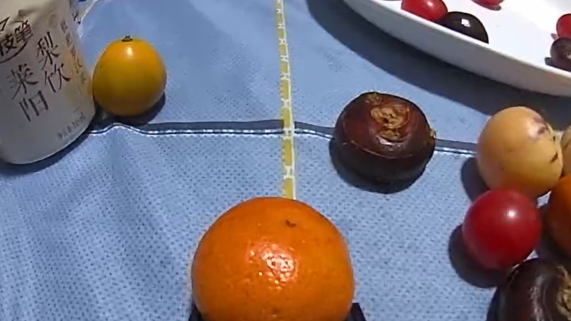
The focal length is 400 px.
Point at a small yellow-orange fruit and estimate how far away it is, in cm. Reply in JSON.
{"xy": [129, 76], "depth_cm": 16.6}
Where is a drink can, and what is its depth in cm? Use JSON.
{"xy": [18, 72], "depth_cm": 12.8}
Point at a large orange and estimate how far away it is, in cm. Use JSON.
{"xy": [273, 275], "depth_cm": 9.6}
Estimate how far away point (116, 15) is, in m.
0.25
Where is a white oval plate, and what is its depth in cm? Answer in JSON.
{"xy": [475, 69], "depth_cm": 18.2}
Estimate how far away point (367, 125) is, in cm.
14.9
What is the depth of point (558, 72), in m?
0.15
